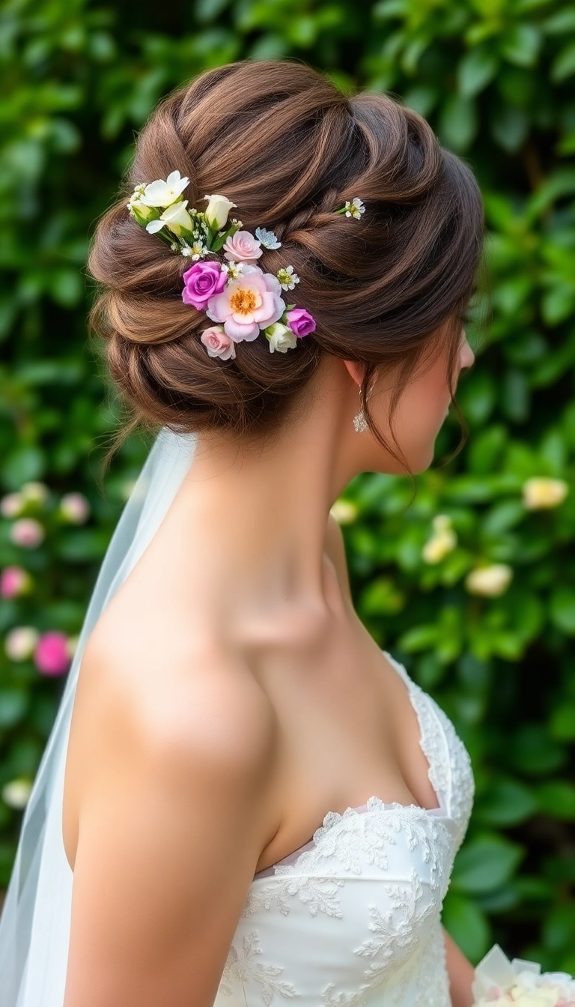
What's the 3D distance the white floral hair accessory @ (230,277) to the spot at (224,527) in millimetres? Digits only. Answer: 142
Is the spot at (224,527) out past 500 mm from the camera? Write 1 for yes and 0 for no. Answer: 1
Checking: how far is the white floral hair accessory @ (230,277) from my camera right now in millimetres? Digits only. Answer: 849
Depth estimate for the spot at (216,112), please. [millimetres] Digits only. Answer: 866
